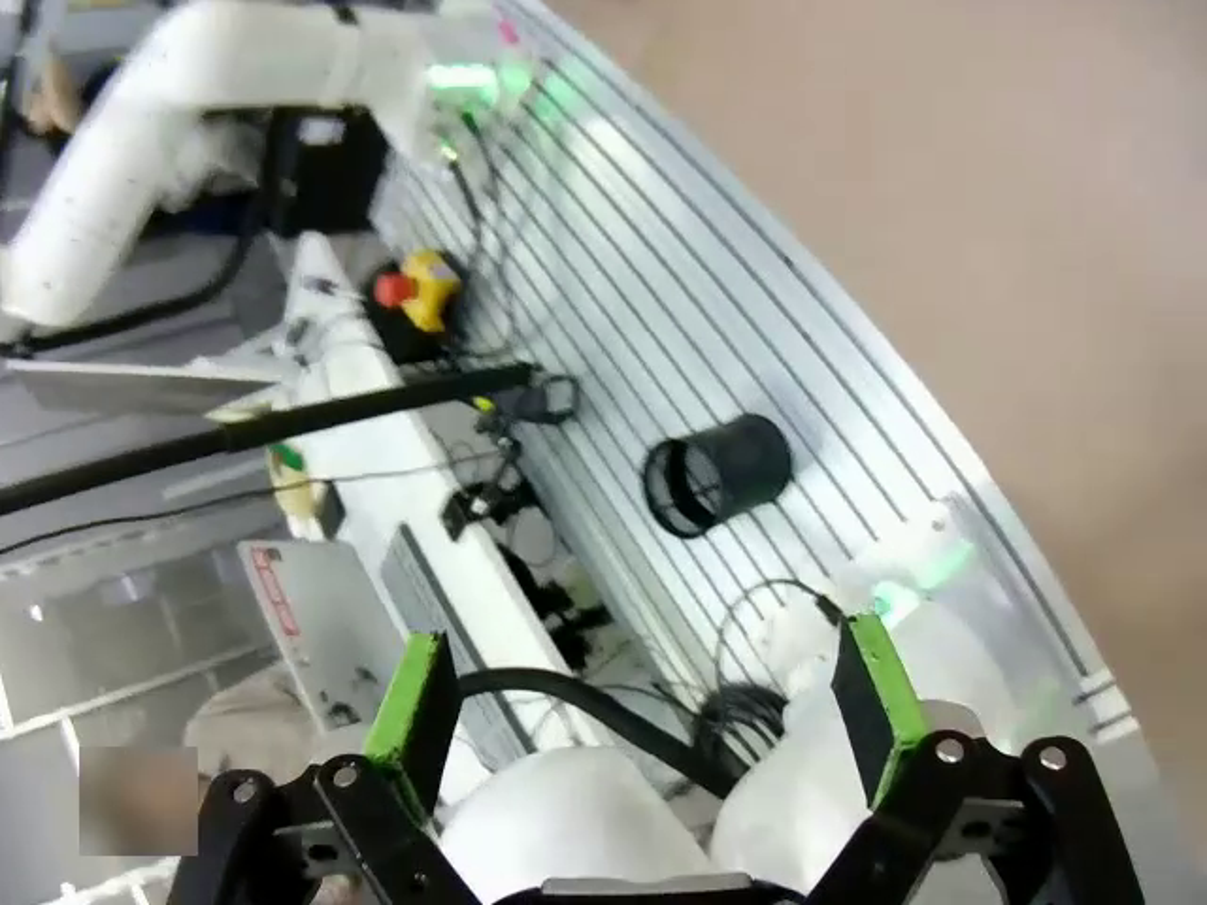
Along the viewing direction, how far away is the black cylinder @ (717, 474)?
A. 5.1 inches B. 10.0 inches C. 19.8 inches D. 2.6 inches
C
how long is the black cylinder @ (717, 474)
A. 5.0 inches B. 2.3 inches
A
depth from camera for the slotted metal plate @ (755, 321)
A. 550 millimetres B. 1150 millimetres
A
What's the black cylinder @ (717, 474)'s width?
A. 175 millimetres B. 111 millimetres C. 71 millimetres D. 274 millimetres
C
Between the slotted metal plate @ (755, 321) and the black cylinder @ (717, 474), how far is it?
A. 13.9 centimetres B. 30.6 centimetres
A
